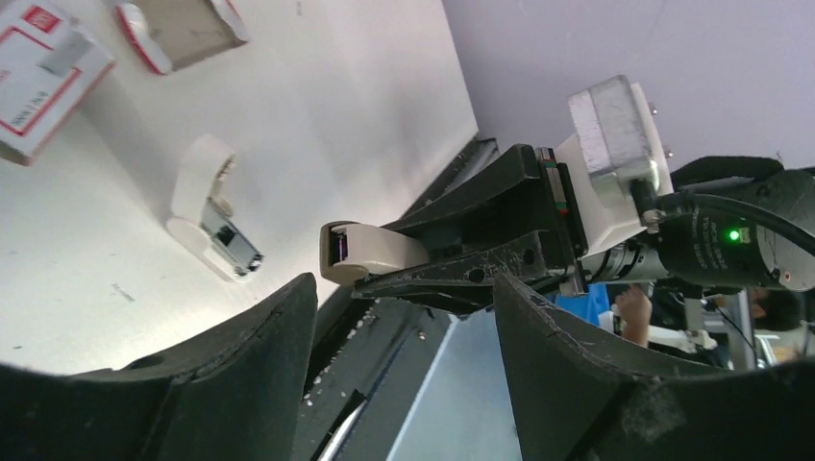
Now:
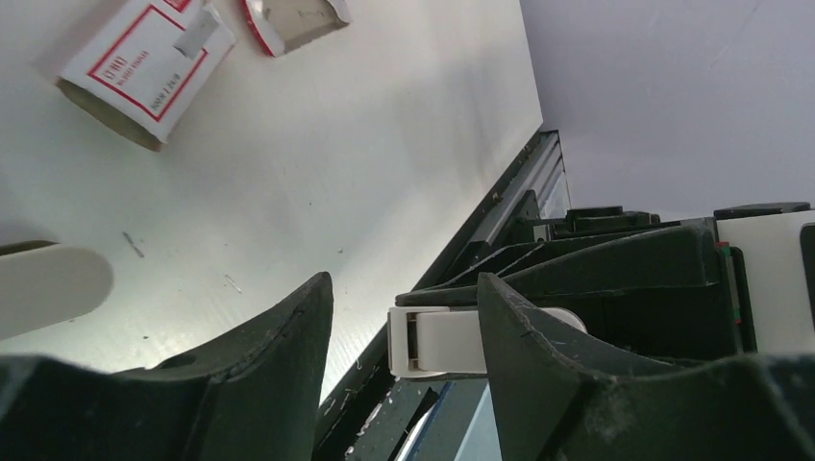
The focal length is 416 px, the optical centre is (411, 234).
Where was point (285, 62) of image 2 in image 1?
[178, 80]
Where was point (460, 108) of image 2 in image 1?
[382, 119]
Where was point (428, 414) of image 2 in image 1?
[353, 416]
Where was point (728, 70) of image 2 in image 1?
[639, 77]
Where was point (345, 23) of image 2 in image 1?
[243, 41]
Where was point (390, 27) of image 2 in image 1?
[298, 44]
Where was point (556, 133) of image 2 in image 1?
[494, 141]
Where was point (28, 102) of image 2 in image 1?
out of view
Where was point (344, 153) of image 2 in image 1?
[249, 164]
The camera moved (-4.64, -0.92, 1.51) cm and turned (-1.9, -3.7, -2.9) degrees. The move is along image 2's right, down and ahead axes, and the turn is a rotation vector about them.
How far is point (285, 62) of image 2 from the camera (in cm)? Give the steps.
Match in image 1: (178, 80)
Lens distortion: small
Without the rotation = (178, 80) rotated by (1.9, 3.7, 2.9) degrees = (217, 59)
Parallax in x = 217 - 285 = -68 px
Pixels from centre = 217 - 411 = -194 px
Depth = (focal length * move right - pixels from centre * move ahead) / parallax = (416 * (-4.64) - (-194) * 1.51) / (-68) = (-1930.24 - (-292.94)) / (-68) = -1637.3 / (-68) = 24.1 cm
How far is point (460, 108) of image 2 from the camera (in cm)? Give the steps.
Match in image 1: (382, 119)
Lens distortion: small
Without the rotation = (382, 119) rotated by (1.9, 3.7, 2.9) degrees = (415, 104)
Parallax in x = 415 - 460 = -45 px
Pixels from centre = 415 - 411 = 4 px
Depth = (focal length * move right - pixels from centre * move ahead) / parallax = (416 * (-4.64) - 4 * 1.51) / (-45) = (-1930.24 - 6.04) / (-45) = -1936.28 / (-45) = 43.0 cm
